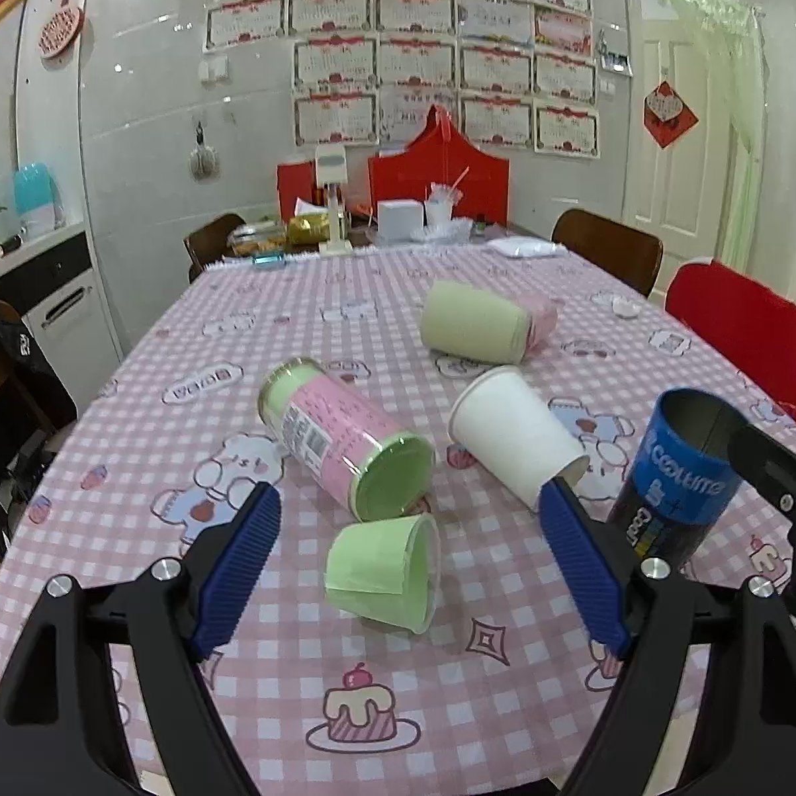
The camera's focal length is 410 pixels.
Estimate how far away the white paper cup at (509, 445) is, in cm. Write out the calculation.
Actual span ≈ 5.7 cm
Edge pixels: (485, 466), (550, 412)
Apparent span = √((550 - 485)² + (466 - 412)²) = 85 px
Depth = focal length · actual span / apparent span = 410 · 5.7 / 85 = 27.5 cm
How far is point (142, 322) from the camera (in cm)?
133.1
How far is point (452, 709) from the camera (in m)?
0.151
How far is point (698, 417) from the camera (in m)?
0.190
